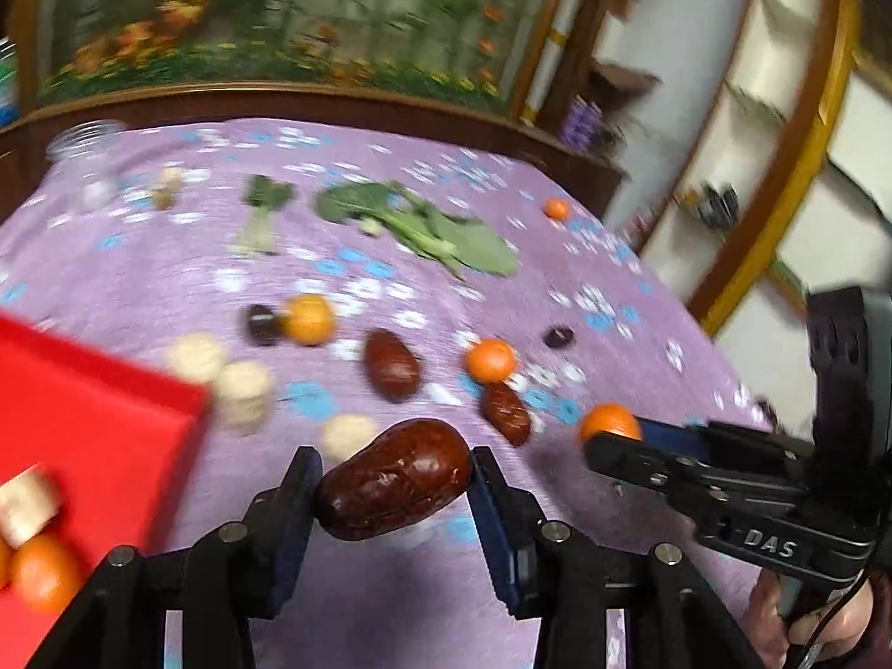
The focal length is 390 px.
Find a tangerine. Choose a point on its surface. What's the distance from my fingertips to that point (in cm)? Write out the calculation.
Where the fingertips would meet: pixel (393, 456), depth ≈ 13.1 cm
Tangerine: pixel (492, 357), depth ≈ 24.3 cm
Ahead = object depth - fingertip depth = 24.3 - 13.1 = 11.2 cm
Right of the fingertips ≈ 6.3 cm
Down from the fingertips ≈ -3.3 cm
Distance = √(ahead² + right² + down²) = √(11.2² + 6.3² + (-3.3)²) = 13.3 cm
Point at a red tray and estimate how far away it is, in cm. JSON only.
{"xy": [110, 418], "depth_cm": 16.9}
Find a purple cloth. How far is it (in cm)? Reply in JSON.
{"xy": [393, 647], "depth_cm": 13.4}
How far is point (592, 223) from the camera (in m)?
0.557
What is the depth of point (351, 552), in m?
0.163
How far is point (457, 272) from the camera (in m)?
0.341
